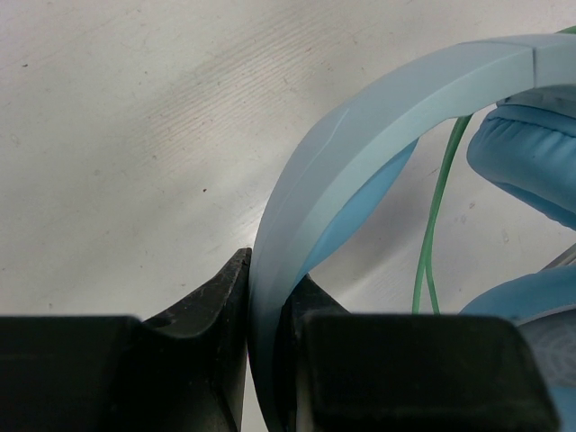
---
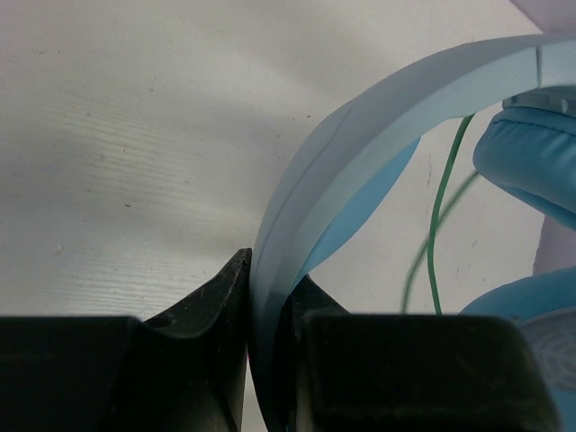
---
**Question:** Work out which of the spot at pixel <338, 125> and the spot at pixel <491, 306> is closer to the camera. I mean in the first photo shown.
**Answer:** The spot at pixel <338, 125> sits closer.

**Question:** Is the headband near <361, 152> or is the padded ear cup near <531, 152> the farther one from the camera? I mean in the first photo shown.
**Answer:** The padded ear cup sits farther back.

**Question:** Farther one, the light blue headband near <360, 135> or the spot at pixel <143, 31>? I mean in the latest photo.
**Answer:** The spot at pixel <143, 31> is more distant.

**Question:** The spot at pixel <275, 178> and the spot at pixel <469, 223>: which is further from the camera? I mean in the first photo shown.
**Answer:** The spot at pixel <469, 223> is further away.

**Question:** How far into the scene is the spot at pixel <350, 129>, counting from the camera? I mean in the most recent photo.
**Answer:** I'd estimate 8.7 centimetres.

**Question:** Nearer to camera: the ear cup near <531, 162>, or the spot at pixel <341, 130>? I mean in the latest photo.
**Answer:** The nearer one is the spot at pixel <341, 130>.

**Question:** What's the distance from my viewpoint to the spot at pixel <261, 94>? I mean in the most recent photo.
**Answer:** That's 27.3 centimetres.

